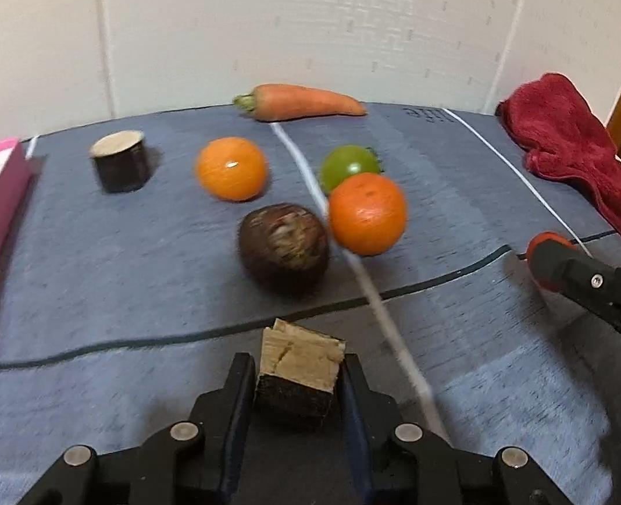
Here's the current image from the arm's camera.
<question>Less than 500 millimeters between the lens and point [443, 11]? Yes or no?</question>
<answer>yes</answer>
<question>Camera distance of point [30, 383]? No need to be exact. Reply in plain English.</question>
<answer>Roughly 102 millimeters from the viewpoint.</answer>
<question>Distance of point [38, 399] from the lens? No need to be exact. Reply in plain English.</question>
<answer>Depth: 99 millimeters.</answer>
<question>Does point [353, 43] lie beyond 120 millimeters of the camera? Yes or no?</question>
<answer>yes</answer>
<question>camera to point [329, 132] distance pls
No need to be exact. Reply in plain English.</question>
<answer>261 millimeters or so.</answer>
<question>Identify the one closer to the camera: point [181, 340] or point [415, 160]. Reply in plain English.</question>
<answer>Point [181, 340].</answer>
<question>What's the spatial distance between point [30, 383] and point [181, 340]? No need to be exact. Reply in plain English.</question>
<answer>69 millimeters or so.</answer>
